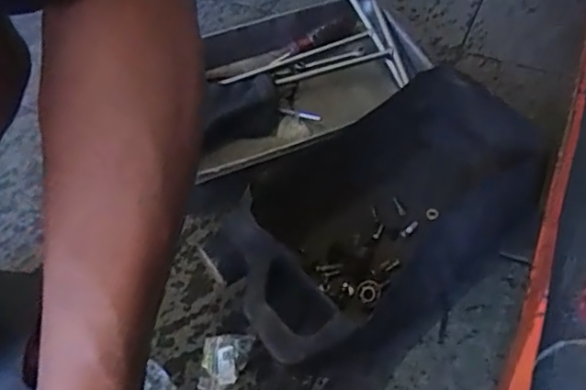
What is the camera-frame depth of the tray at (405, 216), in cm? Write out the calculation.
Edge pixels: (245, 315), (540, 131)
Physical size across the line of sight ≈ 35.1 cm
Size in the image = √((540 - 245)² + (315 - 131)²) = 348 px
Focal length ≈ 600 px
Distance from the camera = focal length · physical size / size in the image = 600 · 35.1 / 348 = 60.5 cm
